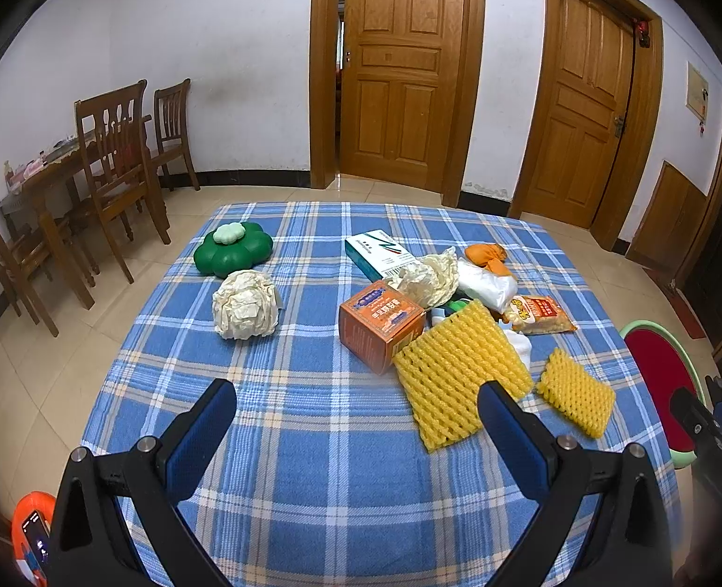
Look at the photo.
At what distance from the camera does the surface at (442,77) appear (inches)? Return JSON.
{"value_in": 54.1}
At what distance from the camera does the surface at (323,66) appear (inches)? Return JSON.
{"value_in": 51.8}
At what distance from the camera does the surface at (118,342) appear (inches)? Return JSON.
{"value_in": 34.4}
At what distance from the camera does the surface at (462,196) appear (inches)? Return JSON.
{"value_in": 66.5}
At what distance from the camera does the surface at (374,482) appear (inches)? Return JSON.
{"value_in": 6.1}
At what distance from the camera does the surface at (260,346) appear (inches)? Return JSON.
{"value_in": 9.1}
